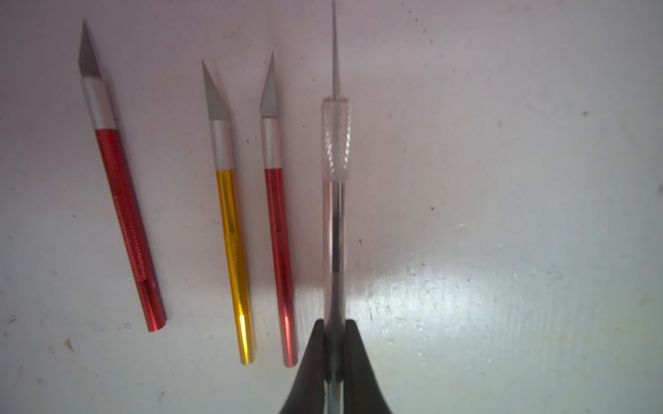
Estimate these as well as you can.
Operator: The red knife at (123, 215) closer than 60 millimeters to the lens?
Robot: no
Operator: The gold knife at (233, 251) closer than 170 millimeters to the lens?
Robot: yes
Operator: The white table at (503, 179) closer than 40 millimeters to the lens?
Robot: no
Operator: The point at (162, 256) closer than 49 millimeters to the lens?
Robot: no
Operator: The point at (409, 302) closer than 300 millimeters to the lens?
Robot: yes
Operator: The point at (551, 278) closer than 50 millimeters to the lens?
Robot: no
